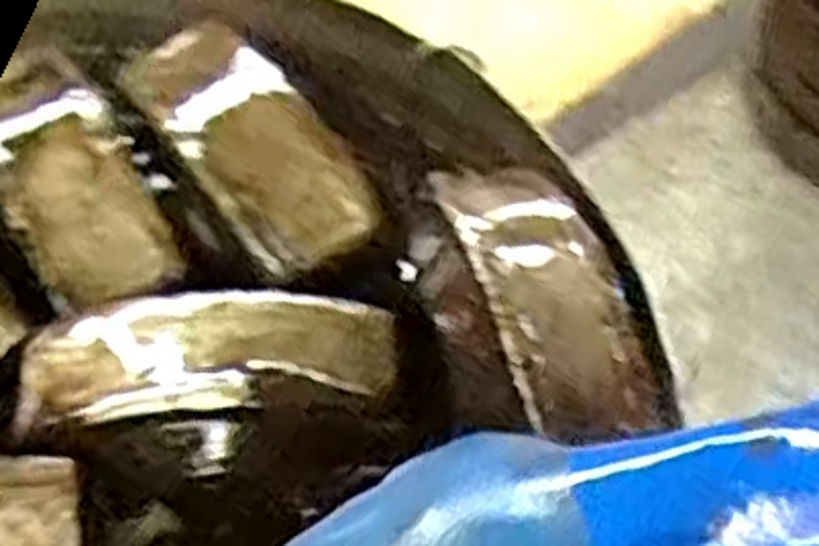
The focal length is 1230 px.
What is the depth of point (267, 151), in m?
0.574
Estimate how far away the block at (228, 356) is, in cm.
52.1
